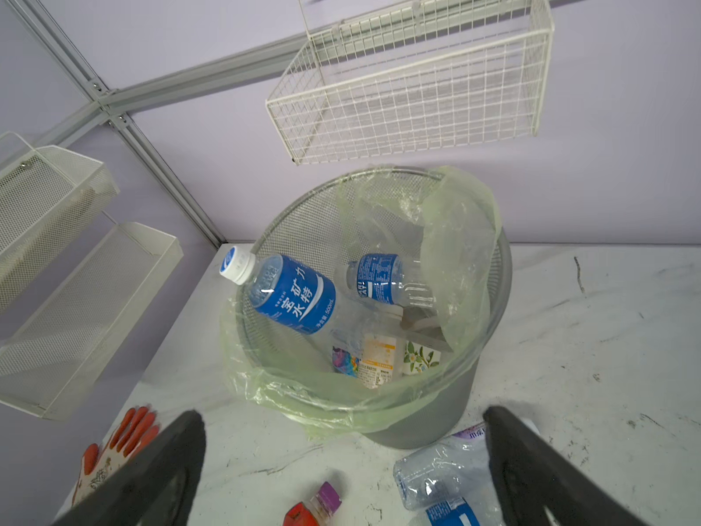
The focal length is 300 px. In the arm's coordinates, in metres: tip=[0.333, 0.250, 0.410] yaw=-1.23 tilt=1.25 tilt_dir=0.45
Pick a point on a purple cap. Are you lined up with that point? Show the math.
Purple cap: pixel (329, 497)
Spot straight below the gripper: (440, 521)
Error right in the image ≈ -0.135 m
Error up in the image ≈ 0.024 m
Image right, in the arm's axes = (cos(yaw), sin(yaw)) = (cos(-1.23), sin(-1.23)) = (0.334, -0.942)
Image up, in the arm's axes = (-sin(yaw), cos(yaw)) = (0.942, 0.334)
Move = error right × image right + error up × image up = -0.135 × (0.334, -0.942) + 0.024 × (0.942, 0.334) = (-0.022, 0.135) m
Goal = tip + move = (0.333, 0.250) + (-0.022, 0.135) = (0.311, 0.385) m
Length of the move = √((-0.022)² + 0.135²) = 0.137 m
Lined up (within 0.02 m)? 0.137 ≥ 0.02, so no
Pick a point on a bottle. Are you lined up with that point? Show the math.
Bottle: pixel (384, 278)
Spot straight below the gripper: (440, 521)
Error right in the image ≈ -0.003 m
Error up in the image ≈ 0.207 m
Image right, in the arm's axes = (cos(yaw), sin(yaw)) = (cos(-1.23), sin(-1.23)) = (0.334, -0.942)
Image up, in the arm's axes = (-sin(yaw), cos(yaw)) = (0.942, 0.334)
Move = error right × image right + error up × image up = -0.003 × (0.334, -0.942) + 0.207 × (0.942, 0.334) = (0.194, 0.072) m
Goal = tip + move = (0.333, 0.250) + (0.194, 0.072) = (0.527, 0.322) m
Length of the move = √(0.194² + 0.072²) = 0.207 m
Lined up (within 0.02 m)? 0.207 ≥ 0.02, so no
